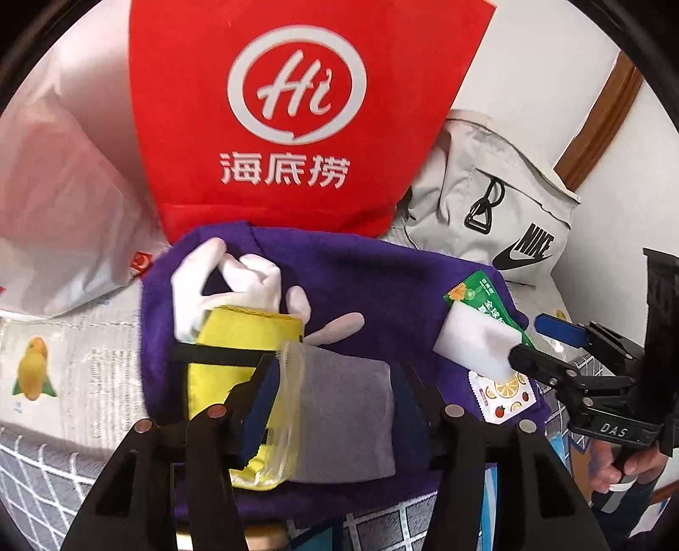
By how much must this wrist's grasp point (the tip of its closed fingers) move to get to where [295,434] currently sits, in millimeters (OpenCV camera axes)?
(-23, 45, 2)

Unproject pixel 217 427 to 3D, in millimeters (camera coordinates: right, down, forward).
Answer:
(-36, 41, 67)

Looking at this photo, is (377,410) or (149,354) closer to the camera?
(149,354)

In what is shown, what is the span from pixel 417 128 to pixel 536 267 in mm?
284

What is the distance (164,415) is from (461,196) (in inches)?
12.37

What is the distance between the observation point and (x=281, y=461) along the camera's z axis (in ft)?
0.40

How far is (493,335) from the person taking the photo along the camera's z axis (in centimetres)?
20.4

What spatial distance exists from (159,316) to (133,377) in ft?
0.21

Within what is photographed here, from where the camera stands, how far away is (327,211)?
218 mm

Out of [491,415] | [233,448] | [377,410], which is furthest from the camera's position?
[491,415]

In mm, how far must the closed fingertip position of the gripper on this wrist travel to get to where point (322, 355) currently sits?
34

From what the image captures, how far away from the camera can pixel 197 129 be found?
12.9cm

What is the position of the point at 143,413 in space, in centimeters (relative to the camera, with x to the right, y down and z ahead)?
(-14.4, 8.9, 14.1)

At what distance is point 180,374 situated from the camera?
140 millimetres

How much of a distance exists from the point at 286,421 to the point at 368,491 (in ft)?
0.23

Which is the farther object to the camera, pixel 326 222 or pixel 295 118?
pixel 326 222

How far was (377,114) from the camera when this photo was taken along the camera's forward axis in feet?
0.47

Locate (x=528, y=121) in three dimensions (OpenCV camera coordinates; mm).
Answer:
(321, -288, 270)

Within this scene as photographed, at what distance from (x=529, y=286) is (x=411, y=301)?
0.27 m

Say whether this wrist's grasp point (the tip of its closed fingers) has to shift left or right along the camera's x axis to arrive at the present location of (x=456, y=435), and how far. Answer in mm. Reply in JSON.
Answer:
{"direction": "right", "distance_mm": 37}

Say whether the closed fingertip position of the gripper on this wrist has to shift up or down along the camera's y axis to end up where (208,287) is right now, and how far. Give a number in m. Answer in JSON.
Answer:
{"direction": "up", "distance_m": 0.040}

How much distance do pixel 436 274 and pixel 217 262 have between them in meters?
0.21

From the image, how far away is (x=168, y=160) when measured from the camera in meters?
0.14

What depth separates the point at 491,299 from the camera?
0.791ft

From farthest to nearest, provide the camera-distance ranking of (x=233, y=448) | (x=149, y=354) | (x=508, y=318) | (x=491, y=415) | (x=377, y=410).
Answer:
(x=508, y=318) > (x=491, y=415) > (x=377, y=410) > (x=149, y=354) > (x=233, y=448)

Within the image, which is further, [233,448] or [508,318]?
[508,318]

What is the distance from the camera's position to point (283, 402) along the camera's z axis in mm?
133
